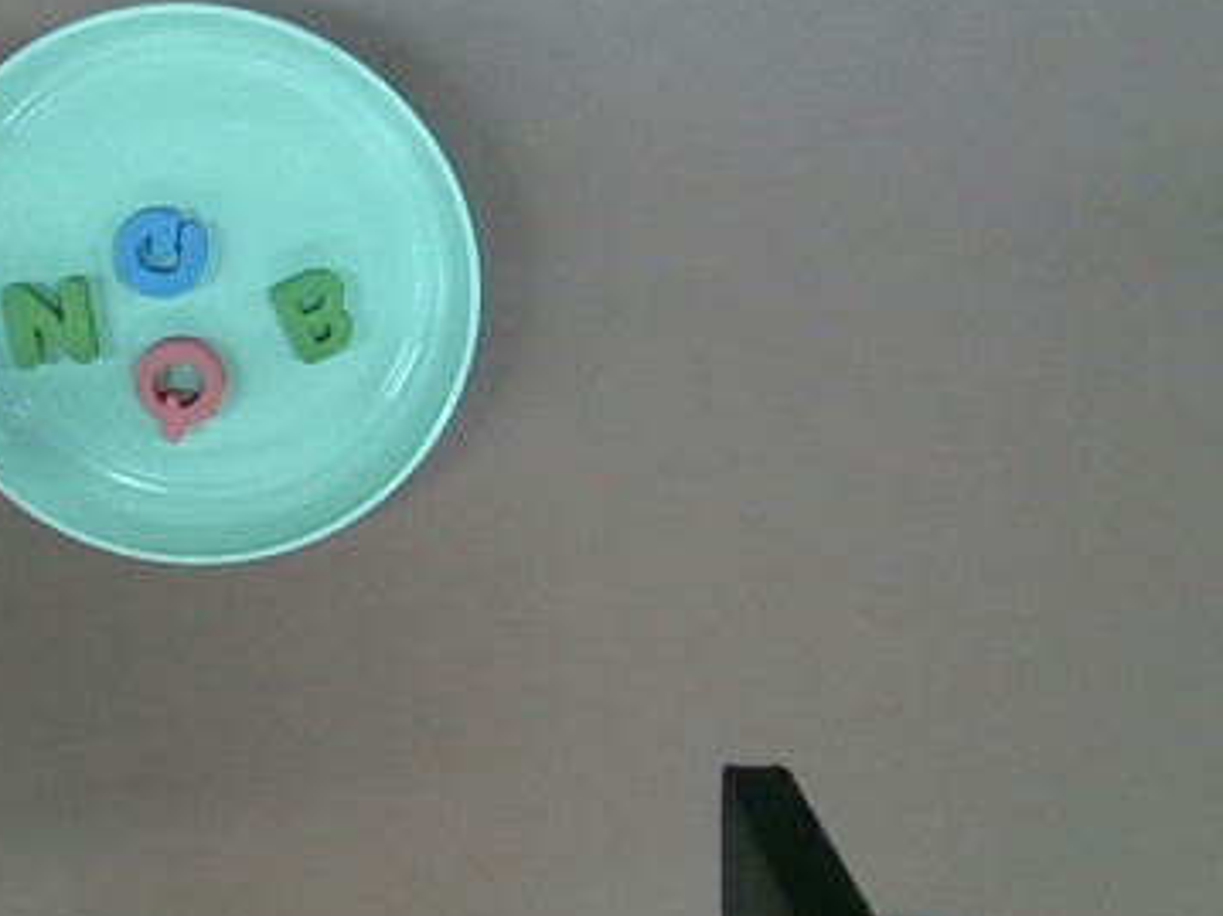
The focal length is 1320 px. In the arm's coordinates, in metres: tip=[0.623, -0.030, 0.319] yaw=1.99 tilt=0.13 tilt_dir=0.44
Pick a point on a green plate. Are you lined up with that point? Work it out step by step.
Green plate: at (311, 250)
Going straight down, the gripper lands at: (378, 266)
Offset right in the image: about -0.024 m
Offset up in the image: about 0.006 m
Image right, in the arm's axes = (cos(yaw), sin(yaw)) = (cos(1.99), sin(1.99)) = (-0.407, 0.913)
Image up, in the arm's axes = (-sin(yaw), cos(yaw)) = (-0.913, -0.407)
Move = offset right * image right + offset up * image up = -0.024 * (-0.407, 0.913) + 0.006 * (-0.913, -0.407) = (0.004, -0.024) m
Goal = tip + move = (0.623, -0.030) + (0.004, -0.024) = (0.627, -0.054) m
Distance to move = sqrt(0.004^2 + (-0.024)^2) = 0.024 m
Lined up (within 0.02 m)? 0.024 >= 0.02, so no
